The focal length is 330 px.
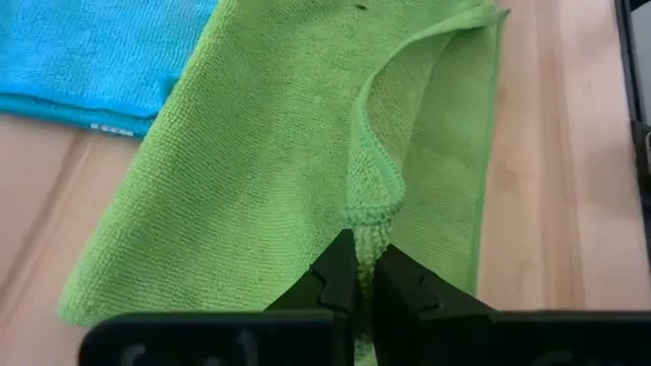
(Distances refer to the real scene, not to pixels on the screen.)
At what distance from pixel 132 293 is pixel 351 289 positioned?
0.107 metres

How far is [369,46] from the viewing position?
21.4 cm

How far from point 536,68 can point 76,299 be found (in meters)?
0.330

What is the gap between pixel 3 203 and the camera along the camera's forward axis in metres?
0.143

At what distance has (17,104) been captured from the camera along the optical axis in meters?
0.149

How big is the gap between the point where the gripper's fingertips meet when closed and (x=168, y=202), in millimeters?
86

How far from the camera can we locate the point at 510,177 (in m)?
0.226

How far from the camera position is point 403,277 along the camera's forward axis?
0.235 ft

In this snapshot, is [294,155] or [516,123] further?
[516,123]

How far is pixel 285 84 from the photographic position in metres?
0.188

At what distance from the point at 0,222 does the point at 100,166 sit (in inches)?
1.72

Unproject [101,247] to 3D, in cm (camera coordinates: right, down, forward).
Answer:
(-8.8, 2.4, 12.6)

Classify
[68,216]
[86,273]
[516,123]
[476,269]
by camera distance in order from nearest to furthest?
[86,273], [68,216], [476,269], [516,123]

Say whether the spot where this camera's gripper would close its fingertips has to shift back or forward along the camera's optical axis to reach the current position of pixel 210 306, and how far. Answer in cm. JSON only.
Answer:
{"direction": "forward", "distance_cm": 3.3}

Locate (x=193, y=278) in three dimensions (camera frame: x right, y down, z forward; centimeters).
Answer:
(-5.9, 4.0, 14.3)

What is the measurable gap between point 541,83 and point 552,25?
0.070 m

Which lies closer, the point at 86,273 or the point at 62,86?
the point at 86,273

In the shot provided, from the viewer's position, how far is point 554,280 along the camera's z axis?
0.699 feet

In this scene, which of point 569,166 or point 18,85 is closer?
point 18,85

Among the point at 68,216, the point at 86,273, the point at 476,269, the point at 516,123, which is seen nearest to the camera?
the point at 86,273

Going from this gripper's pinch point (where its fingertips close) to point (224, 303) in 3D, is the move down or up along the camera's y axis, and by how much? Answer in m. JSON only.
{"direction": "down", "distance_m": 0.033}

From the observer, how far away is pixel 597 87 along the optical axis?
280 mm

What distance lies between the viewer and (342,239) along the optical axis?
0.315ft

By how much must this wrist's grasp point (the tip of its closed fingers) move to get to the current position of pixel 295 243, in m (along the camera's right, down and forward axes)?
(-0.026, 0.009, 0.052)

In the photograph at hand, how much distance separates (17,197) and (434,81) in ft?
0.779

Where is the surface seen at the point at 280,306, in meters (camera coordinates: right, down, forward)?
(-0.009, 0.022, 0.059)
